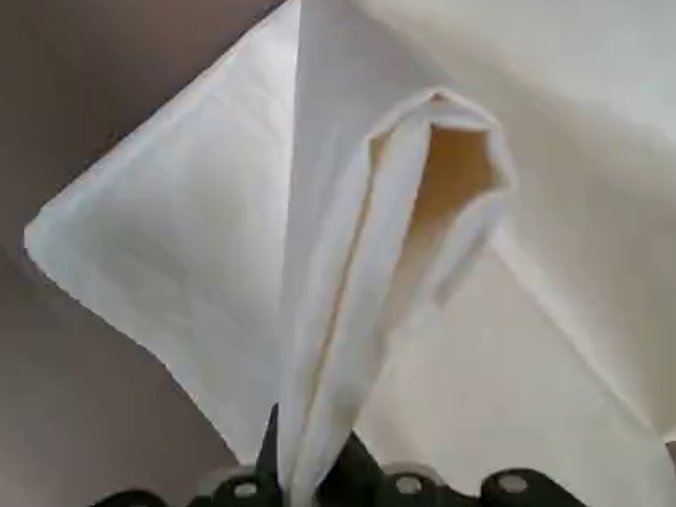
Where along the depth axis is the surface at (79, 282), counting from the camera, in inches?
12.6 in
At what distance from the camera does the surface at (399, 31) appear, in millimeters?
216 mm
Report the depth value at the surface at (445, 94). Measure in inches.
4.1 in
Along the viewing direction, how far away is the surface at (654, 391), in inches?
10.2 in
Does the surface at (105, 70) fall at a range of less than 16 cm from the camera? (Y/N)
N
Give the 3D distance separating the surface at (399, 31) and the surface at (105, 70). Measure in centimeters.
14.2 cm
